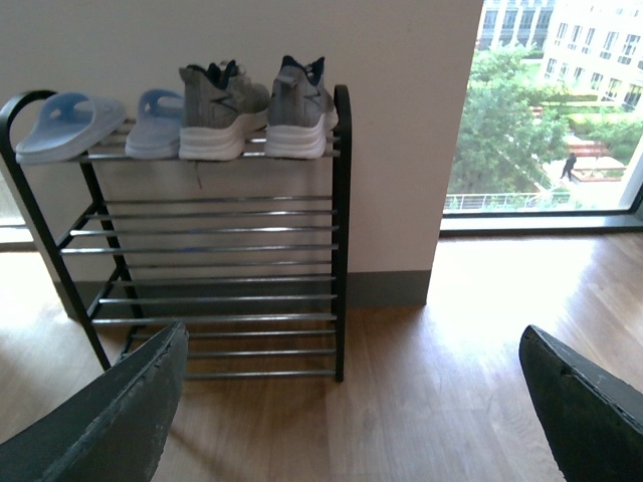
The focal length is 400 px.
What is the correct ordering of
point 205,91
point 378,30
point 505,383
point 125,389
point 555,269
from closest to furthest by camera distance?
point 125,389 < point 205,91 < point 378,30 < point 505,383 < point 555,269

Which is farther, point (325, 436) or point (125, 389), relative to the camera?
point (325, 436)

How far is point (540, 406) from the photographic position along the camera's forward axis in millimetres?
90

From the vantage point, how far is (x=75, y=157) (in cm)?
60.0

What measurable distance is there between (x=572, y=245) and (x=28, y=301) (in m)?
1.689

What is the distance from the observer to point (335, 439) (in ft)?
2.534

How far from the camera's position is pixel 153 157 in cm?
57.1

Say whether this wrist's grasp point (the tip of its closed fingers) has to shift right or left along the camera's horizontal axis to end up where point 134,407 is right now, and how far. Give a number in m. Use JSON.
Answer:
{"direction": "left", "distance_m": 0.043}

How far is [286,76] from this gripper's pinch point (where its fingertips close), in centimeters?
50.3

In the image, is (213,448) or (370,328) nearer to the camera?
(213,448)

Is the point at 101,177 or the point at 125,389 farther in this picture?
the point at 101,177

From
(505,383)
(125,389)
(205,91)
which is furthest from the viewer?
(505,383)

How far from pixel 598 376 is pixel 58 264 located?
77.3cm

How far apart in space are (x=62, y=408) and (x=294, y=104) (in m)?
0.523

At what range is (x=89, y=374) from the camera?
2.902 ft

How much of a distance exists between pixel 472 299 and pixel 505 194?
501mm

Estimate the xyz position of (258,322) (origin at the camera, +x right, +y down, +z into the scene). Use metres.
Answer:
(-0.159, 0.194, 1.009)

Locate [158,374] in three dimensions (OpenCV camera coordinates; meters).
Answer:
(-0.034, 0.027, 0.082)

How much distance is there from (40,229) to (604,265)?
4.840 ft

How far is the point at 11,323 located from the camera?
3.342 feet

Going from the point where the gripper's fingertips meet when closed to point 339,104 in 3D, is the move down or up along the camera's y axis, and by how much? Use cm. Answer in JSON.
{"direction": "up", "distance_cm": 23.4}

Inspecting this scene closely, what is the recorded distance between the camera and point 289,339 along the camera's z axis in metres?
0.973

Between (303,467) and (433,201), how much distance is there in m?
0.604

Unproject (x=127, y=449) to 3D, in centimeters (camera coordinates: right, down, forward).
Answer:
(-3.6, 3.8, 7.4)

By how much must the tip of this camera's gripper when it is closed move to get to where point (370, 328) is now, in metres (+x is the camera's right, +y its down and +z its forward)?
(0.114, 0.187, 0.911)

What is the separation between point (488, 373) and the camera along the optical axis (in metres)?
0.897

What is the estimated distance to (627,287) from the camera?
1154mm
